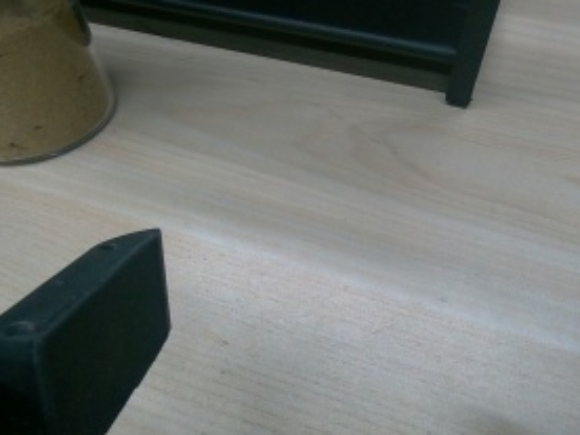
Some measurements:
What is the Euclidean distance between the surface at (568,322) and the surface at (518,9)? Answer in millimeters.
approximately 229 millimeters
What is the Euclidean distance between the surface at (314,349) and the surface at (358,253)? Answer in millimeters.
approximately 42 millimeters
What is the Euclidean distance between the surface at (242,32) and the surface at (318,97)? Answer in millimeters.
approximately 65 millimeters
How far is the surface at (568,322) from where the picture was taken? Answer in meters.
approximately 0.146 meters
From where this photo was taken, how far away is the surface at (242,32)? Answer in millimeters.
approximately 263 millimeters
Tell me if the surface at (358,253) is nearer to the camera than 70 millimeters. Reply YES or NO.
NO
